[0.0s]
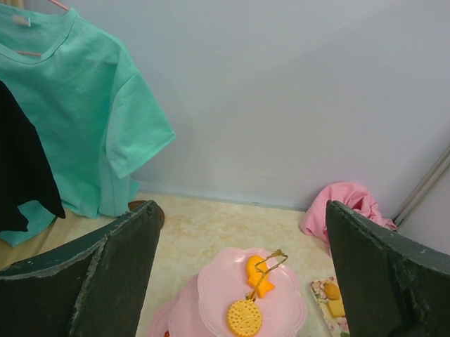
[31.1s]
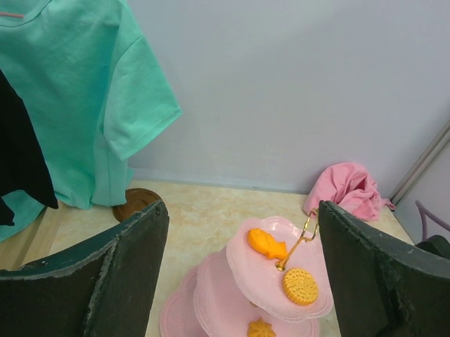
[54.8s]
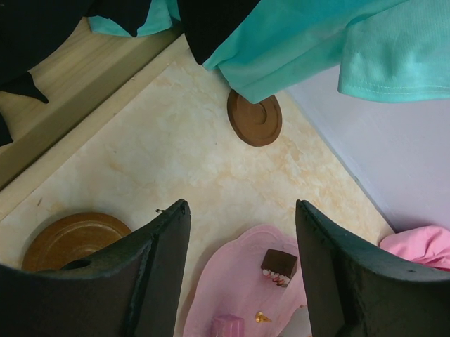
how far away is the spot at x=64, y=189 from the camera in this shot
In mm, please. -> about 323 mm
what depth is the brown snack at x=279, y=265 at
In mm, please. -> about 431 mm
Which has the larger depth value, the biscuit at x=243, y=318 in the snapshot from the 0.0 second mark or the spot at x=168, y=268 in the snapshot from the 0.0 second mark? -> the spot at x=168, y=268 in the snapshot from the 0.0 second mark
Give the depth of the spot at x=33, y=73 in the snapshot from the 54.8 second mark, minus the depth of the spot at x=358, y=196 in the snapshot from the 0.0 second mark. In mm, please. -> -548 mm
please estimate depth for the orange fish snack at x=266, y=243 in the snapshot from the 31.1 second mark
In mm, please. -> about 407 mm
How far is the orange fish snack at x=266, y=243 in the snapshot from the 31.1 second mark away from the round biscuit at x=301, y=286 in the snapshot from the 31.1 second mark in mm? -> about 68 mm
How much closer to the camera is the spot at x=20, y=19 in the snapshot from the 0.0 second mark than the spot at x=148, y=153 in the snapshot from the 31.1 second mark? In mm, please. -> 284 mm
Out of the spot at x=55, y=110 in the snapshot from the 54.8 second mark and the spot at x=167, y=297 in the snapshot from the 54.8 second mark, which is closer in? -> the spot at x=167, y=297 in the snapshot from the 54.8 second mark
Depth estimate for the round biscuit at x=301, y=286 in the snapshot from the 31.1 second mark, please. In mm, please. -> about 376 mm
